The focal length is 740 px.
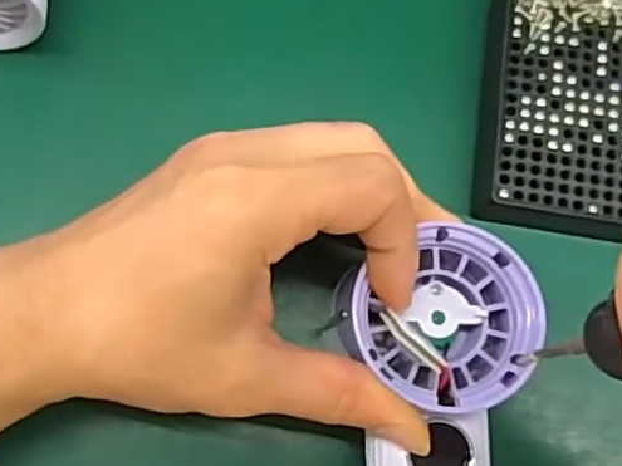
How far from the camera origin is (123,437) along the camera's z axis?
27.9cm

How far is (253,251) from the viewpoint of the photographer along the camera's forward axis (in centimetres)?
20.7

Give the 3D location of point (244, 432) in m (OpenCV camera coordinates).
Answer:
(-0.028, 0.079, 0.291)

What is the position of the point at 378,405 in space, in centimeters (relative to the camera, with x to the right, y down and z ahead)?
(2.0, 5.4, 23.7)

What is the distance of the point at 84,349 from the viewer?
0.209 meters

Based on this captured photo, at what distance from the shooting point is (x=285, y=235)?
8.27 inches

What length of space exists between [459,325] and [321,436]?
75mm

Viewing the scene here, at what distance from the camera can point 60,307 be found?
8.29 inches

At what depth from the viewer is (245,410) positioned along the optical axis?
22.7 centimetres

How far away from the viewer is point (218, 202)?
0.667 ft

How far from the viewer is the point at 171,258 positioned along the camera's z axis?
204 millimetres

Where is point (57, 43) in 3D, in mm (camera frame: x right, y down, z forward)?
(-113, -84, 314)

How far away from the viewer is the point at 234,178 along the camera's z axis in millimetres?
205
